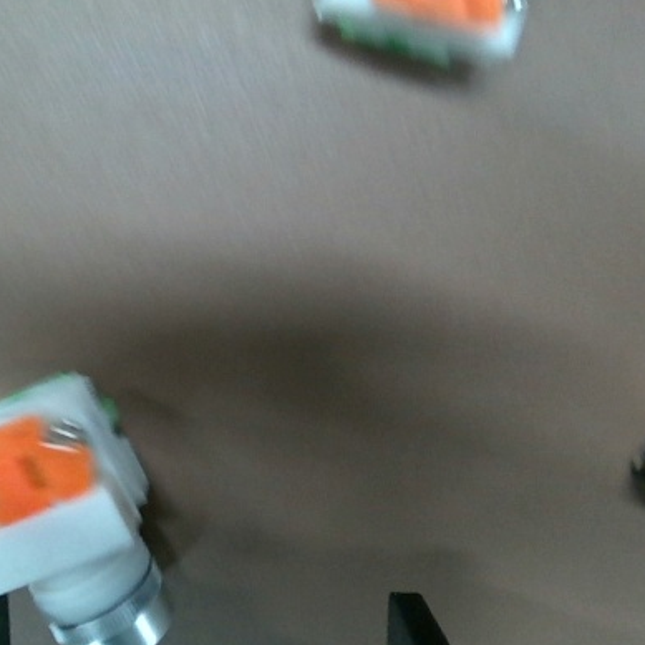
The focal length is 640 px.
<question>Seen from my wrist camera, is the orange block at (5, 473) above or below my line, and how far?</question>
<answer>Up: 1.7 inches</answer>
<question>Does the orange block at (5, 473) appear on the left or right relative to the tool tip?</question>
<answer>Left</answer>
